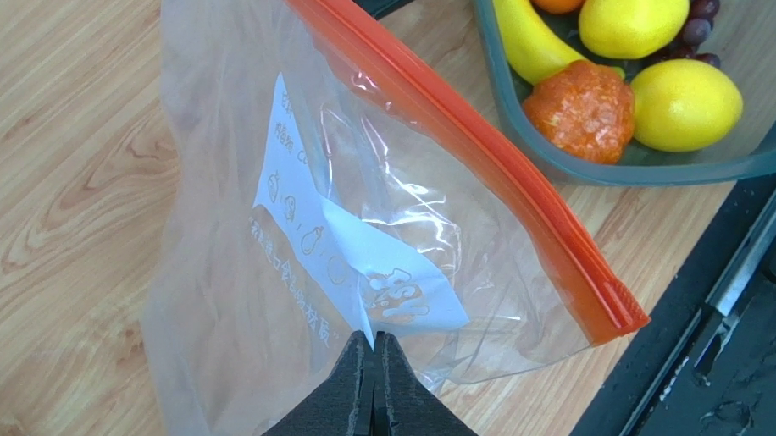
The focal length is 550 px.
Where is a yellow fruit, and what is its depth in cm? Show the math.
Position in the image: (687, 106)
Opposite edges: (684, 60), (690, 151)
Size in pixels = √((690 − 684)² + (151 − 60)²) = 91 px
True size ≈ 6.6 cm
Depth = focal length × true size ÷ size in pixels = 550 × 6.6 ÷ 91 = 39.9 cm
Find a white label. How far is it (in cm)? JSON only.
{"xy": [386, 288], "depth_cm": 12.5}
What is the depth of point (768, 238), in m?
0.441
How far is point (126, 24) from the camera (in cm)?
41.7
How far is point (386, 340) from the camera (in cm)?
13.8
